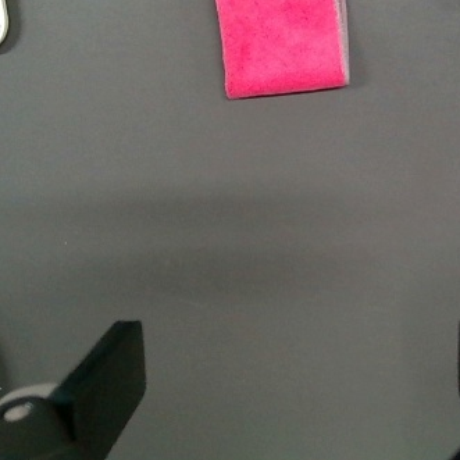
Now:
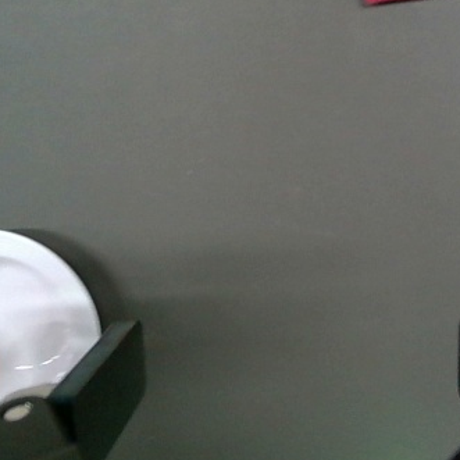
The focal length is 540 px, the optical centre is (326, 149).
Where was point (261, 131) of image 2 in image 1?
[133, 209]
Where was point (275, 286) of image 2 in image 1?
[148, 350]
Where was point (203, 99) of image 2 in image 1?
[77, 177]
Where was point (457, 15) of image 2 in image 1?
[315, 111]
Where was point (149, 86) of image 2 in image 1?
[24, 163]
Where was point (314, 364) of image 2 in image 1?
[185, 421]
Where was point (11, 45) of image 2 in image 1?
out of view
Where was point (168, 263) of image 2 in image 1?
[46, 326]
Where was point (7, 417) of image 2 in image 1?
on the gripper
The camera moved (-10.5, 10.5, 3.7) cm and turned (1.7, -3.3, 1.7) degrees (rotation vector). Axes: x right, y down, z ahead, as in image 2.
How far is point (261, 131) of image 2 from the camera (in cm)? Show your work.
In image 1: (133, 209)
Lens distortion: small
With the camera's turn undone = (133, 209) rotated by (-1.7, 3.3, -1.7) degrees = (169, 229)
Disparity in y = 229 - 131 = 98 px
Pixels from centre = 229 - 149 = 80 px
Depth = (focal length · move down - pixels from centre · move ahead) / disparity = (540 · 10.5 - 80 · 3.7) / 98 = (5670 - 296) / 98 = 5374 / 98 = 54.8 cm
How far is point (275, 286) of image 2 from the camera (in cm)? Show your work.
In image 1: (148, 350)
Lens distortion: small
With the camera's turn undone = (148, 350) rotated by (-1.7, 3.3, -1.7) degrees = (186, 370)
Disparity in x = 186 - 275 = -89 px
Pixels from centre = 186 - 326 = -140 px
Depth = (focal length · move right - pixels from centre · move ahead) / disparity = (540 · (-10.5) - (-140) · 3.7) / (-89) = (-5670 - (-518)) / (-89) = -5152 / (-89) = 57.9 cm
